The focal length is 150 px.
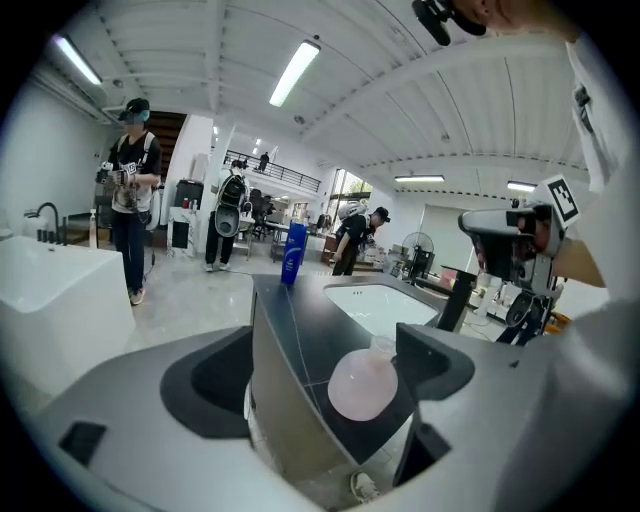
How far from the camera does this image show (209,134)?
2.704 metres

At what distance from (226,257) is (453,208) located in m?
5.620

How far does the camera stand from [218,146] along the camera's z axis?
6.615ft

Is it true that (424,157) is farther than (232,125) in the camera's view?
Yes

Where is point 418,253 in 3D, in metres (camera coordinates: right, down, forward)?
(2.543, -0.042, 3.663)

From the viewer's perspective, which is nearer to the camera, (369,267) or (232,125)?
(232,125)

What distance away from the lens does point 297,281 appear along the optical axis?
0.485 metres

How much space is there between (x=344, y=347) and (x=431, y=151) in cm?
339.4

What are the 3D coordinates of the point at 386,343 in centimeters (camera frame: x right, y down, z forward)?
(6.7, 9.4, 14.0)

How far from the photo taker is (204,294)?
1351 mm

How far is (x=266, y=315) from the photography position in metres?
0.276

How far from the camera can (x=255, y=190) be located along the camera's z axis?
115.88 inches

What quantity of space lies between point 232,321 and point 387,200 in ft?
18.729

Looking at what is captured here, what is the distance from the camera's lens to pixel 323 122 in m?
2.029

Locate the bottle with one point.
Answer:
[363, 385]

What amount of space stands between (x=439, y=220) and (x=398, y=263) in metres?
1.885

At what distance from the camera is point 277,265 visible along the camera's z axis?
2889 millimetres

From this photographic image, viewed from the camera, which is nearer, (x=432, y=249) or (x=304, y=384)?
(x=304, y=384)
